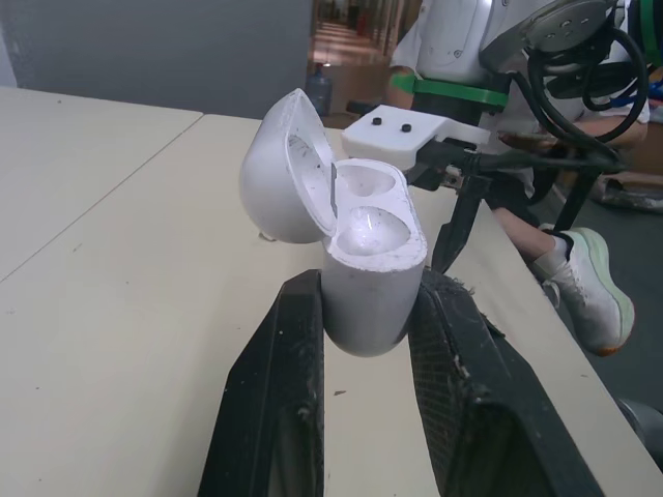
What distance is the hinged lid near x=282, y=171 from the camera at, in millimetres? Approximately 73 mm.
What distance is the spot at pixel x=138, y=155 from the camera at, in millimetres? Approximately 480 mm.
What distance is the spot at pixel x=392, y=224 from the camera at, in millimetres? Approximately 84 mm.
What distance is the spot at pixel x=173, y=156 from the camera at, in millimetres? Approximately 483 mm.
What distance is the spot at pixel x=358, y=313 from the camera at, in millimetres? Approximately 79 mm.
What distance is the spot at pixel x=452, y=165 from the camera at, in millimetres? Approximately 237 mm.
